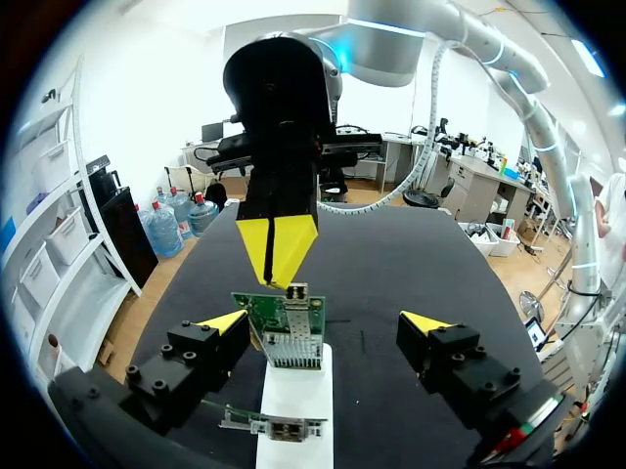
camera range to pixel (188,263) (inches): 14.1
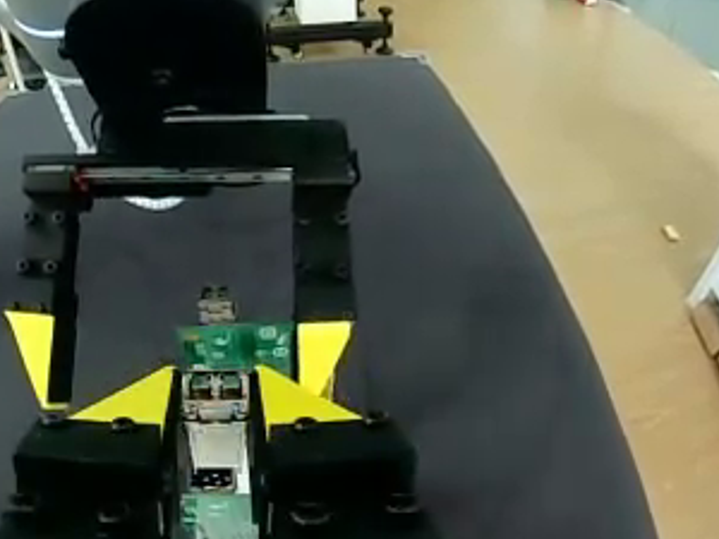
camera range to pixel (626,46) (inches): 107.7
